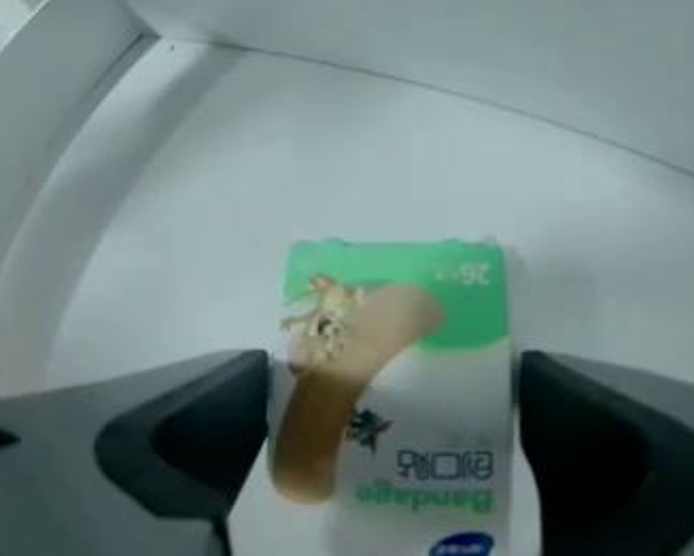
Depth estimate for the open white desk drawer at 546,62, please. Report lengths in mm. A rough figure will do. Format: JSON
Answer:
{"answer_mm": 82}
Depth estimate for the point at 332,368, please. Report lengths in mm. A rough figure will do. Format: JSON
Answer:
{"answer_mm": 98}
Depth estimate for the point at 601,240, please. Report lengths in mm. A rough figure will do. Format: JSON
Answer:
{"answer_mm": 101}
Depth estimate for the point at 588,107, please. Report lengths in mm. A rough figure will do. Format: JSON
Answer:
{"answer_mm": 92}
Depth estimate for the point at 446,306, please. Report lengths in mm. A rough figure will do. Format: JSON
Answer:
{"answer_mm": 94}
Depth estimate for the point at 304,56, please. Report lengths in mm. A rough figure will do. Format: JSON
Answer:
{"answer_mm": 151}
